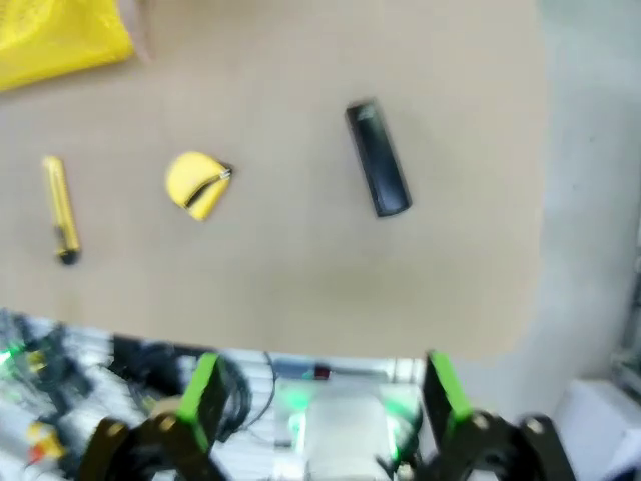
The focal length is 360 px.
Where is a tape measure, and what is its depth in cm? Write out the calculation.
Location: (199, 184)
Opposite edges: (179, 207), (212, 156)
Size in the image = sqrt((212 - 179)**2 + (207 - 156)**2) = 61 px
Actual size ~ 6.3 cm
Distance = focal length * actual size / size in the image = 360 * 6.3 / 61 = 37.2 cm
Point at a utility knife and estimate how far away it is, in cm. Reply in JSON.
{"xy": [61, 205], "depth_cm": 37.6}
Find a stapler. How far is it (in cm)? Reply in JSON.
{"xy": [379, 159], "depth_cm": 32.2}
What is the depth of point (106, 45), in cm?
29.4
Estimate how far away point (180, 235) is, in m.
0.388
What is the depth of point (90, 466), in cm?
6.7
